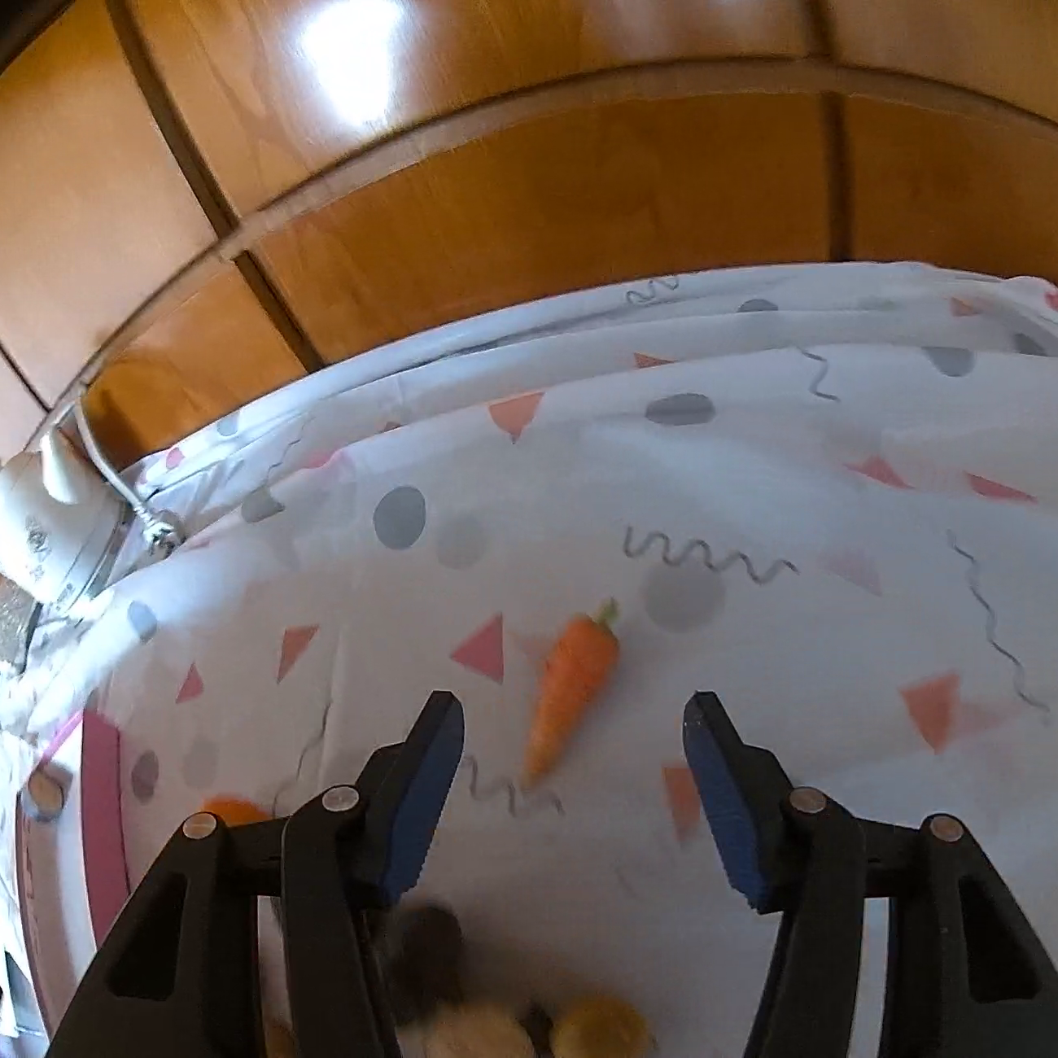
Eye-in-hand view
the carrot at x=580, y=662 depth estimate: 0.16m
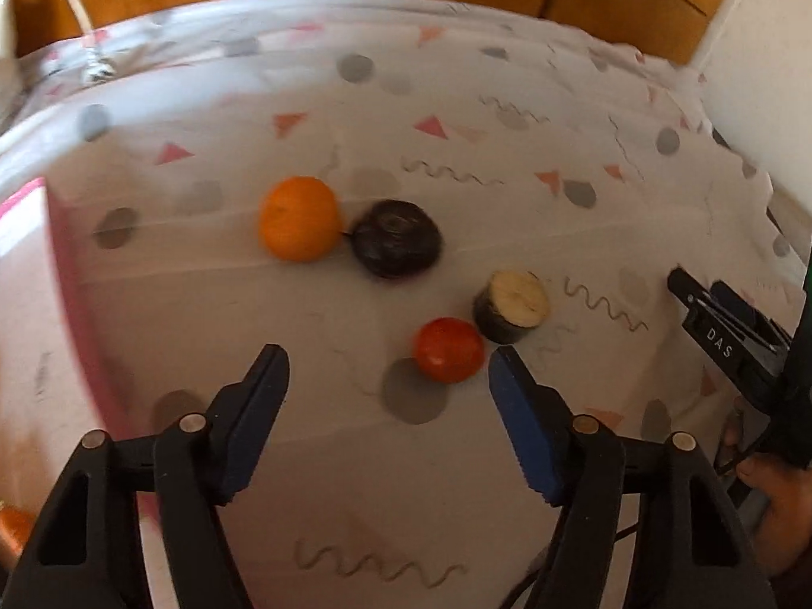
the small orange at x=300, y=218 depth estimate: 0.16m
